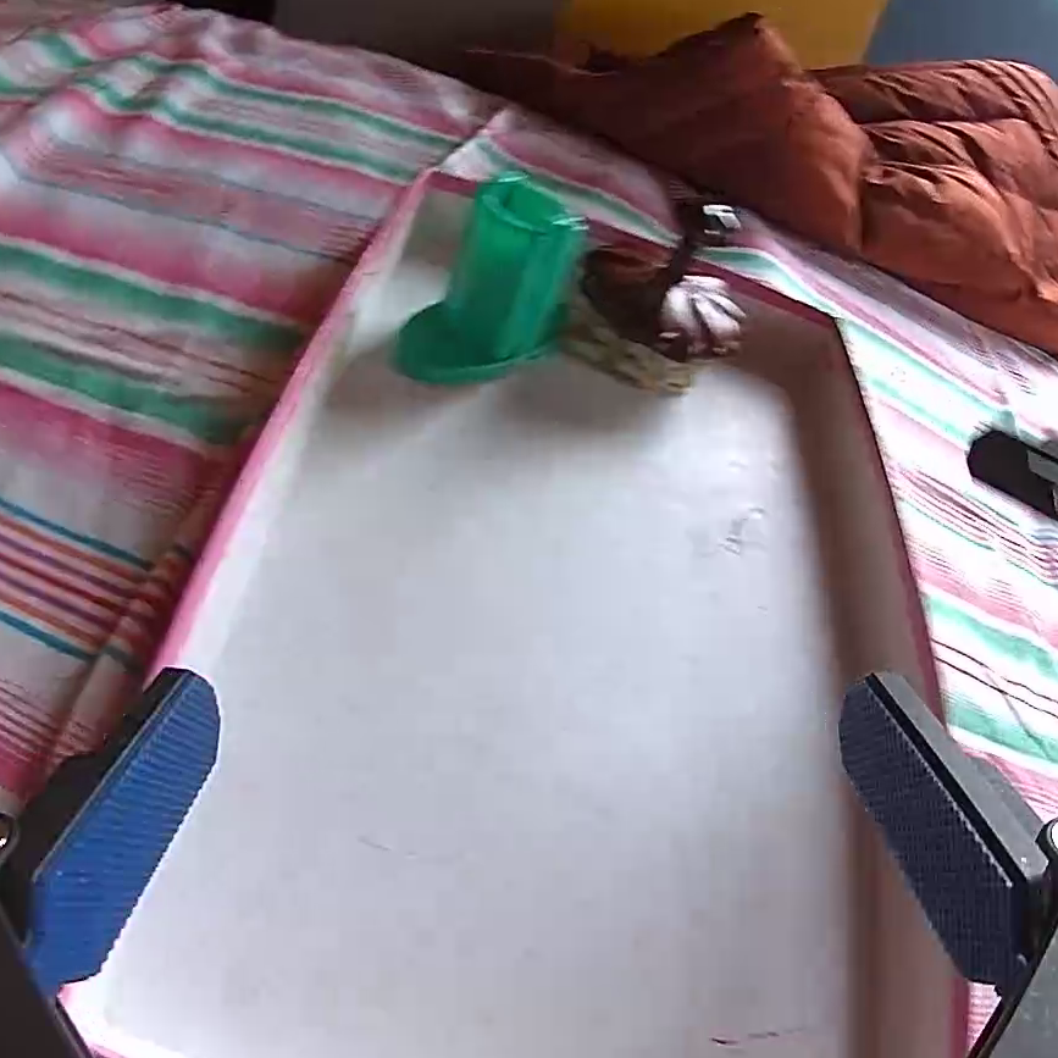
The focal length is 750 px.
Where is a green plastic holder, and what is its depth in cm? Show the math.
Pixel: (503, 309)
Opposite edges: (452, 382), (554, 197)
Size in pixels = sqrt((554 - 452)^2 + (382 - 197)^2) = 211 px
True size ≈ 6.9 cm
Depth = focal length * true size / size in pixels = 750 * 6.9 / 211 = 24.5 cm
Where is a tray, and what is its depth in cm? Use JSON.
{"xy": [530, 864], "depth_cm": 15.1}
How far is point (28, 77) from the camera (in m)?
0.32
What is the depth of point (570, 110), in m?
0.42
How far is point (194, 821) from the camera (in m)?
0.14
